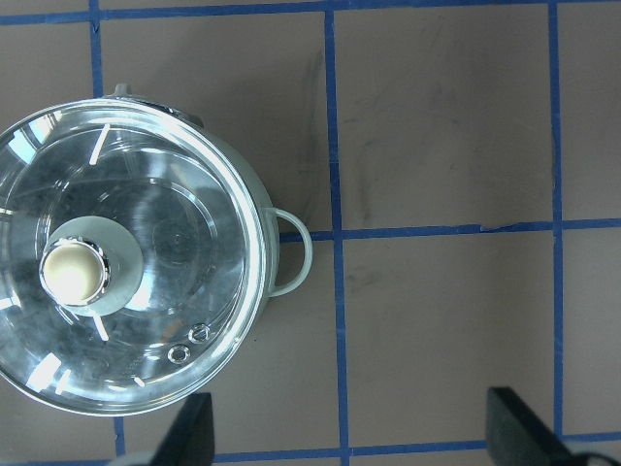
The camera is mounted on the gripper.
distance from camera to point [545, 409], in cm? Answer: I'd estimate 49.2 cm.
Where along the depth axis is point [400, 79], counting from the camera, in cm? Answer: About 46.8 cm from the camera.
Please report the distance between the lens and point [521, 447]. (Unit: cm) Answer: It's roughly 12.0 cm from the lens.
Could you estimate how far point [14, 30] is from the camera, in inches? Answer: It's about 18.0 in away.
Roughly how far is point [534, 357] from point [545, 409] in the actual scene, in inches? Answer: Close to 2.4 in.
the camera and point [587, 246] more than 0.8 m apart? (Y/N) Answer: N
